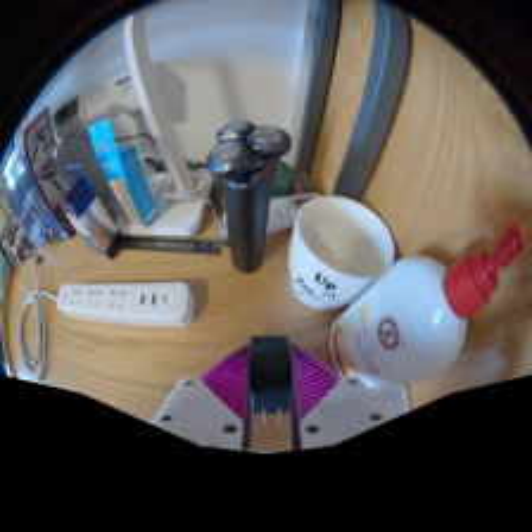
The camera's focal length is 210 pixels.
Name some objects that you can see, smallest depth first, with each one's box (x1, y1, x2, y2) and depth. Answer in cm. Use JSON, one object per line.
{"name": "white pump bottle", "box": [330, 223, 525, 387], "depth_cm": 8.9}
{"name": "black electric shaver", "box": [207, 121, 292, 273], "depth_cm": 11.8}
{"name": "blue box", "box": [88, 119, 157, 226], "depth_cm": 16.3}
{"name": "white power strip", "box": [57, 283, 195, 328], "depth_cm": 18.9}
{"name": "white cup", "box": [287, 197, 394, 311], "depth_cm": 20.1}
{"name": "white cable", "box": [138, 154, 209, 204], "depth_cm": 25.3}
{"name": "black ruler", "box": [124, 235, 223, 254], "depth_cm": 26.0}
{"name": "white power strip", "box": [221, 192, 318, 235], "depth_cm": 26.5}

